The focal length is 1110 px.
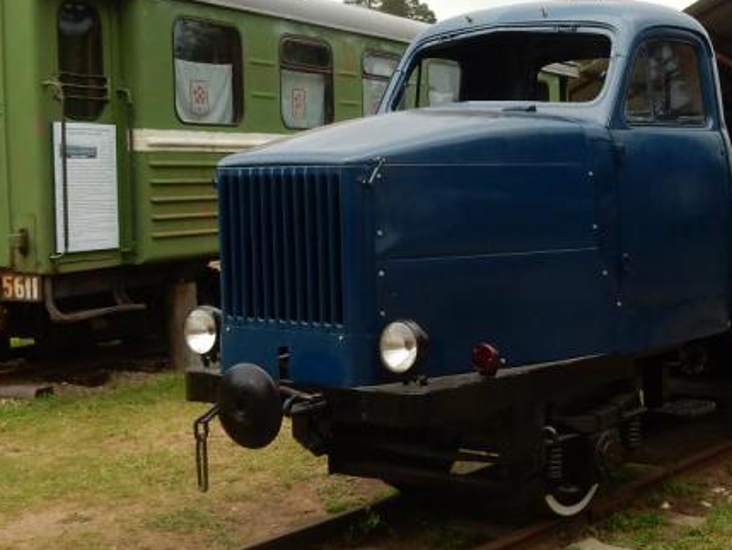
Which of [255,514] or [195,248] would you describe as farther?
[195,248]

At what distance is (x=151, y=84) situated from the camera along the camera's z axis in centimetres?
1017

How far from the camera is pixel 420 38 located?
6.96 metres

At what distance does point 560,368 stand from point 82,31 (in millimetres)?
5916

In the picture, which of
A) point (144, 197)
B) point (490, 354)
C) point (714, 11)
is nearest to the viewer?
point (490, 354)

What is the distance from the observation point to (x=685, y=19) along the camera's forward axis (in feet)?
21.4

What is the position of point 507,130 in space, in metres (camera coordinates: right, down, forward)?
(0.70, -0.71, 5.42)

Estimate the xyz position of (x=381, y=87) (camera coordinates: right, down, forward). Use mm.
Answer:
(195, -2138, 12795)

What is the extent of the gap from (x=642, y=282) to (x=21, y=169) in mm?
5576

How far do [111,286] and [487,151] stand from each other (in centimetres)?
568

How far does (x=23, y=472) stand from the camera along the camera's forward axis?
7.82 metres

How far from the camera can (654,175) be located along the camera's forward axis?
6009 millimetres

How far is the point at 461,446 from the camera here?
5.56 m

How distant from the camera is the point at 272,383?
5.12 m

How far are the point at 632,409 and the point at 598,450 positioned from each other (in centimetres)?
46

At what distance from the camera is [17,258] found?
376 inches

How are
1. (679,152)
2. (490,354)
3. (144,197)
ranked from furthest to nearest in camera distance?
1. (144,197)
2. (679,152)
3. (490,354)

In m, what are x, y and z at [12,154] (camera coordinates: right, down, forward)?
(-2.79, -0.98, 9.55)

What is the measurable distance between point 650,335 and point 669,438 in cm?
215

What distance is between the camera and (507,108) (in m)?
5.80

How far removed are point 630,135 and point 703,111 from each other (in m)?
1.00

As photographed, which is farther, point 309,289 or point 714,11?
point 714,11

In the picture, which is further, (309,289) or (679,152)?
(679,152)
